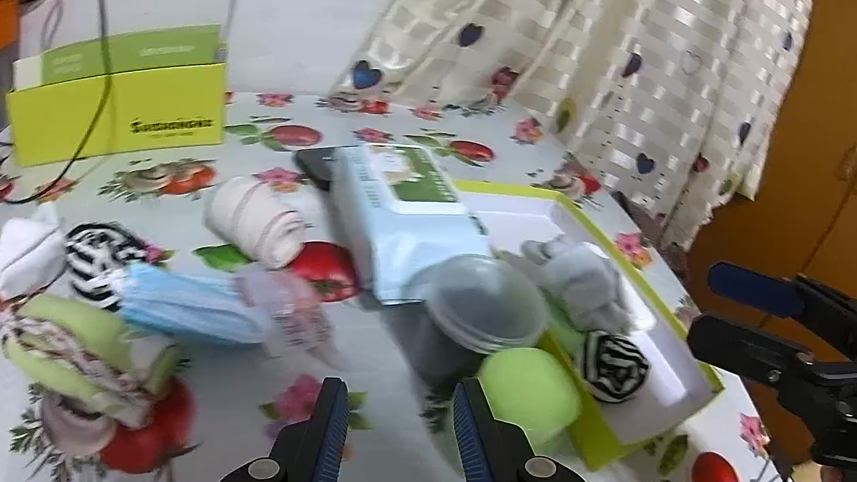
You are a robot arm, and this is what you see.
Would the beige roll at 261,226 need a longer hook than the lime-green ball to pull it in to the camera? Yes
If the blue face mask were nudged away from the picture's centre line, which way would it travel, left or right? Left
If a person described the lime-green ball as being to the left of the blue face mask here, did they make an error? Yes
Sweeping the lime-green ball farther from the beige roll at 261,226: fingers go on which side of the lime-green ball, right or left, in the camera view? Left
Suppose a toy car drives from the yellow-green carton at 121,121 straight to the photo's right side. Does it have to cross the middle of the photo? Yes
If a background remover erased everything farther away than the nearer of the beige roll at 261,226 and the lime-green ball, would the beige roll at 261,226 be erased? Yes
